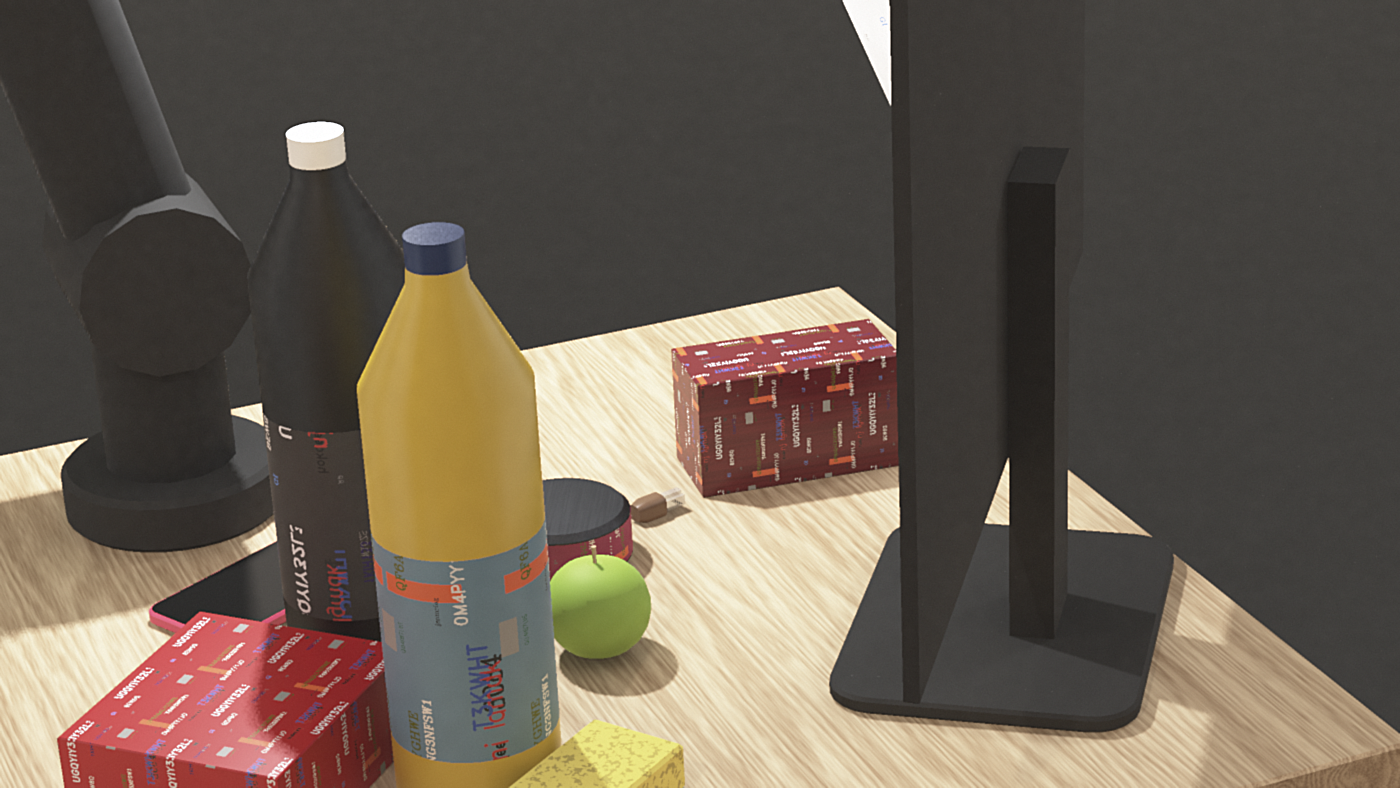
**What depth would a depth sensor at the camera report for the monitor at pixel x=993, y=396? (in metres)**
1.61 m.

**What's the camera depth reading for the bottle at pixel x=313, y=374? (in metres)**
1.64 m.

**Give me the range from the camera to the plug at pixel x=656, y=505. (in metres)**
1.88 m.

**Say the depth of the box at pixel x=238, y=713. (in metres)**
1.58 m.

